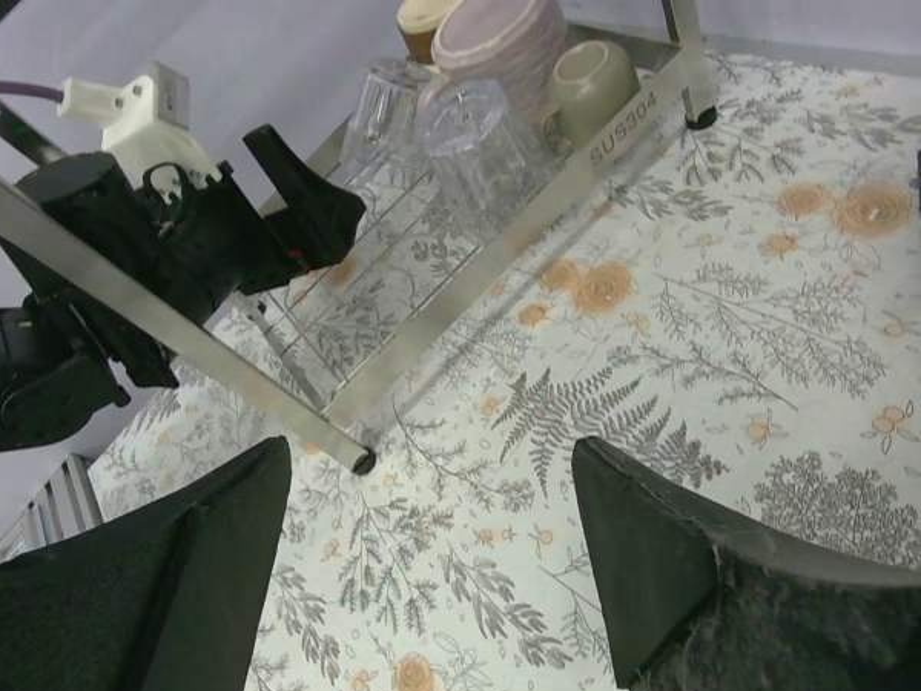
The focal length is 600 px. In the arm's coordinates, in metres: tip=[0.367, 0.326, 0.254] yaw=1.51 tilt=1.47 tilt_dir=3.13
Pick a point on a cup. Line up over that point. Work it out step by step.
Cup: at (594, 77)
Where the gripper would land: (652, 626)
Offset right in the picture: about 0.050 m (measured in the arm's xy plane; from this camera angle, the point appears left of the landing spot)
Offset up in the picture: about 0.326 m
Picture right, in the arm's axes = (cos(yaw), sin(yaw)) = (cos(1.51), sin(1.51)) = (0.061, 0.998)
Picture up, in the arm's axes = (-sin(yaw), cos(yaw)) = (-0.998, 0.061)
Move = offset right * picture right + offset up * picture up = 0.050 * (0.061, 0.998) + 0.326 * (-0.998, 0.061) = (-0.322, 0.070) m
Goal = tip + move = (0.367, 0.326) + (-0.322, 0.070) = (0.045, 0.396) m
Distance to move = sqrt((-0.322)^2 + 0.070^2) = 0.330 m
Lined up before moving (within 0.02 m)? 0.330 >= 0.02, so no
